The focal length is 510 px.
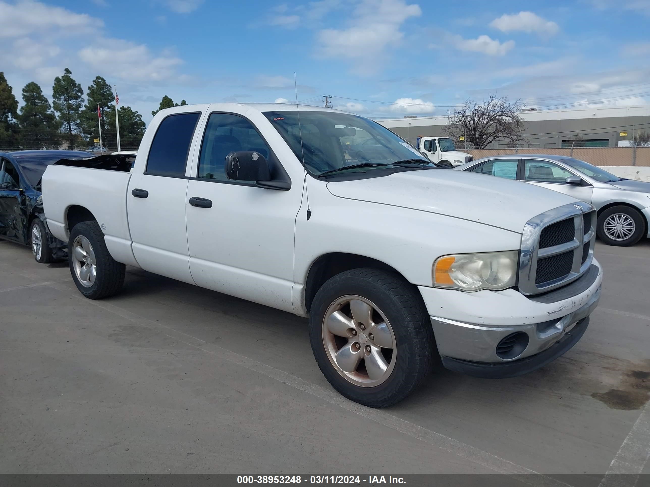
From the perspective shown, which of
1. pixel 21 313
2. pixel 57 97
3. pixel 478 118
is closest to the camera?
pixel 21 313

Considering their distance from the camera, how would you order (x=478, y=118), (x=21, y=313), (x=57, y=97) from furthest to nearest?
(x=57, y=97)
(x=478, y=118)
(x=21, y=313)

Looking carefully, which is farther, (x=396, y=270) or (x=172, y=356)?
(x=172, y=356)

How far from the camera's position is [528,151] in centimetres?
3067

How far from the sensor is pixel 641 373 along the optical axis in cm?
373

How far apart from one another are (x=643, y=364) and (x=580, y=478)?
1.71 meters

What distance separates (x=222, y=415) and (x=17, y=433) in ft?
3.86

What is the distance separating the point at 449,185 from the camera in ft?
10.9

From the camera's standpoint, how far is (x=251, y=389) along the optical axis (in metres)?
3.51

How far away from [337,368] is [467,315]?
1.01m

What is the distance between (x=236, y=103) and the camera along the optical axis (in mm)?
4074

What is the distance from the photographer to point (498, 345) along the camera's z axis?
8.93 ft

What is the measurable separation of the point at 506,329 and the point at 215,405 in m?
1.86

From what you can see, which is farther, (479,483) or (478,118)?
(478,118)

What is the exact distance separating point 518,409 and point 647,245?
6.80 metres

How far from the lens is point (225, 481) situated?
2576 millimetres

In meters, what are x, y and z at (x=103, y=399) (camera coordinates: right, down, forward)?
(-1.46, 1.03, 3.37)

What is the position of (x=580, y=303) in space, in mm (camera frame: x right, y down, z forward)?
(1537, 363, 3076)

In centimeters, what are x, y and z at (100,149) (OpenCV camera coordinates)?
(-1891, -797, 4322)

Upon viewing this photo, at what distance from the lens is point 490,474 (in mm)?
2617

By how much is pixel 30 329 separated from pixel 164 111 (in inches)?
91.8

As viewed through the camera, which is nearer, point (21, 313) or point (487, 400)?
point (487, 400)

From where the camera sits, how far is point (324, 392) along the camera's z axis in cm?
347
